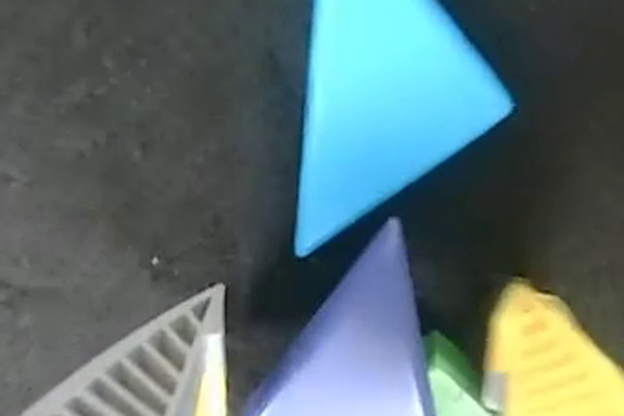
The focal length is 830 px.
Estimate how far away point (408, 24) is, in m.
0.090
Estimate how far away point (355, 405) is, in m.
0.101
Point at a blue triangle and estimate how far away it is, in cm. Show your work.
Pixel: (403, 92)
Endpoints: (310, 65), (498, 79)
Span in the image = √((498 − 310)² + (79 − 65)²) = 189 px
Actual span ≈ 2.1 cm
Depth = focal length × actual span ÷ span in the image = 830 × 2.1 ÷ 189 = 9.2 cm
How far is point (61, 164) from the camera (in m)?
0.109
